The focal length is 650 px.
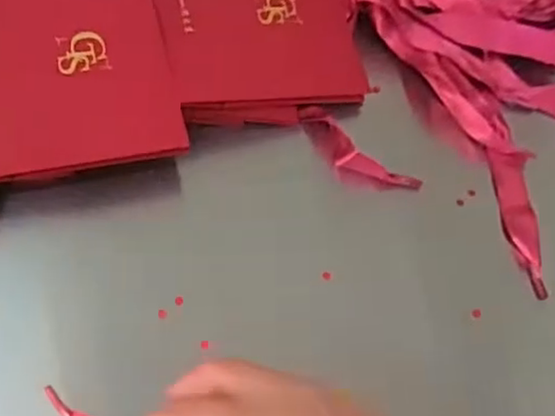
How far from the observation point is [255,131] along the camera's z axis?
43.4cm

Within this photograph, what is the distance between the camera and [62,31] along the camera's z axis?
0.381 m

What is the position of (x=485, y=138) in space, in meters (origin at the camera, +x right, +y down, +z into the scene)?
(0.133, -0.045, 0.460)

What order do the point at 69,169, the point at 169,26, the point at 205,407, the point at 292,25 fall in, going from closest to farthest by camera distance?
the point at 205,407 < the point at 69,169 < the point at 169,26 < the point at 292,25

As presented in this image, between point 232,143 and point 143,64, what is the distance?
7.8cm

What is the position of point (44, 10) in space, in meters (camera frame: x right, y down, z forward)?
(-0.144, -0.121, 0.384)

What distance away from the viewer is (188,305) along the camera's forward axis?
0.434 m

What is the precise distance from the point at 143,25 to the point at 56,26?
0.177 ft

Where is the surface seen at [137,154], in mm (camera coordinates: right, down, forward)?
(-84, -32, 377)

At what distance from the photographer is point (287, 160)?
44.9cm

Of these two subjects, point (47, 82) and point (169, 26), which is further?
point (169, 26)

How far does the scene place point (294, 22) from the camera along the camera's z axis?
45.7 cm

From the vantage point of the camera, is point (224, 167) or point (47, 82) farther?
point (224, 167)

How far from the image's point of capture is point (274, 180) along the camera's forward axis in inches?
17.76

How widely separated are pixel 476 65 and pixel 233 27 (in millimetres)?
176

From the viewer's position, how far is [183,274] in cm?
43.4

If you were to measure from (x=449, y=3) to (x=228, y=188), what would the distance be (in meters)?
0.203

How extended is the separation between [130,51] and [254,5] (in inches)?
4.03

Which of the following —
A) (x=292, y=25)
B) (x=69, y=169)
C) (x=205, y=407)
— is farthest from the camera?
(x=292, y=25)

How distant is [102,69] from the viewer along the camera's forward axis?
383mm

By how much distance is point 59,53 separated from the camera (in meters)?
0.376

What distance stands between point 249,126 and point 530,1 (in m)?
0.222

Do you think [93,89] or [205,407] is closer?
[205,407]
